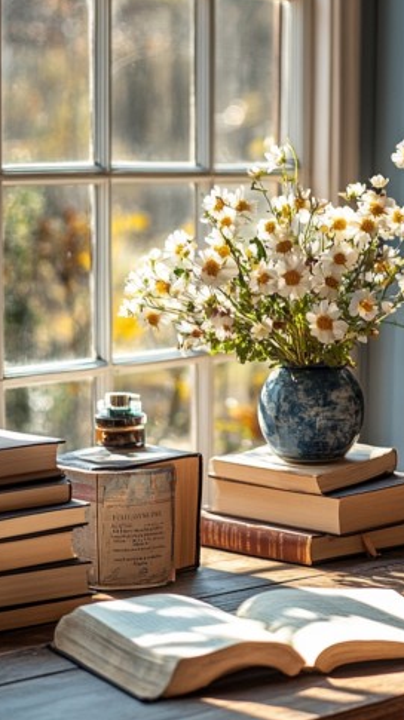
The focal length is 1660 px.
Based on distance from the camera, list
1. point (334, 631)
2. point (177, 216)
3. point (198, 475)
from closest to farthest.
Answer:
point (334, 631), point (198, 475), point (177, 216)

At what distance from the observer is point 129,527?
7.67 ft

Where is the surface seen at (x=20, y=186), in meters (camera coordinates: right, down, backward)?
(-0.30, -0.28, -2.70)

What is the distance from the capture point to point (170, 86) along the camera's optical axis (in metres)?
2.92

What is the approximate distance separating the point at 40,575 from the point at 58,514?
0.08m

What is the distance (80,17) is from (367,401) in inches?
36.6

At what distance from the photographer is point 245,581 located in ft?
7.89

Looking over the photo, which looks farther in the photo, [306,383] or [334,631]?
[306,383]

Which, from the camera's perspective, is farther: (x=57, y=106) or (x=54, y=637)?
(x=57, y=106)

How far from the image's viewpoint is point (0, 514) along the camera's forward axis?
7.18ft

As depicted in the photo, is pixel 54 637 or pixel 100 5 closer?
pixel 54 637

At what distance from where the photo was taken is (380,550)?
2582 mm

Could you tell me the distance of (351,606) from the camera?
2197 millimetres

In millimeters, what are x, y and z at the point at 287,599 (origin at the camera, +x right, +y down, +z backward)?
(114, 318, -2231)

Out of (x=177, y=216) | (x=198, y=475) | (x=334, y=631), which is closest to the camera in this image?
(x=334, y=631)

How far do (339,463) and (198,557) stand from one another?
0.89 feet

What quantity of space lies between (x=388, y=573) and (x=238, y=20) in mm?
1112

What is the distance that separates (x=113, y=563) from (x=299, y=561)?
0.32 metres

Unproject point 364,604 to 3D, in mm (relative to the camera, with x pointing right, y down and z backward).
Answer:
(214, 322, -2207)

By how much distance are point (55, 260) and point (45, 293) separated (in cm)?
6

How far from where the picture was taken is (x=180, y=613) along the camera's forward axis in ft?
6.89

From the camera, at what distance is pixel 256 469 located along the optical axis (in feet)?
8.49

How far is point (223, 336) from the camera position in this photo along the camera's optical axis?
2.56 meters
